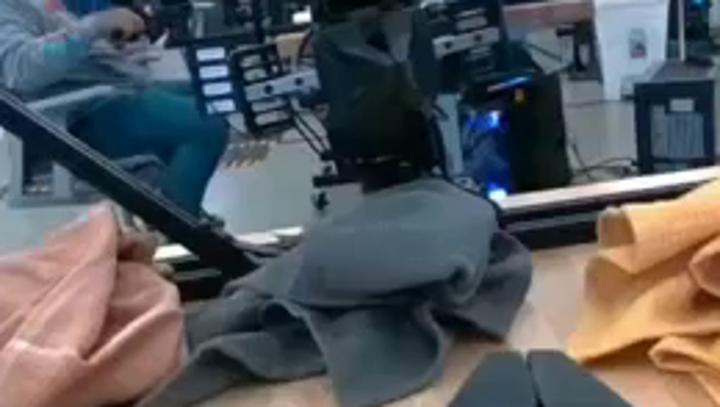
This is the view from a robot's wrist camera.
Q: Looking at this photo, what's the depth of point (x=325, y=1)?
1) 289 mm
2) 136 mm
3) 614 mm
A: 3) 614 mm
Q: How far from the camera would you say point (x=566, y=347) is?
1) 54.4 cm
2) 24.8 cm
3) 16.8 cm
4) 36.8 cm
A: 1) 54.4 cm
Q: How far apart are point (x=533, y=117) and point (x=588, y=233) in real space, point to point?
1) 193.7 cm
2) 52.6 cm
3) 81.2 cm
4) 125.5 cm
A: 1) 193.7 cm
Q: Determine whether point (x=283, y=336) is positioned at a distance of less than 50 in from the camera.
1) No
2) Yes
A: 2) Yes
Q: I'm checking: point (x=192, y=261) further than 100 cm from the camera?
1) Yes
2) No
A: 2) No
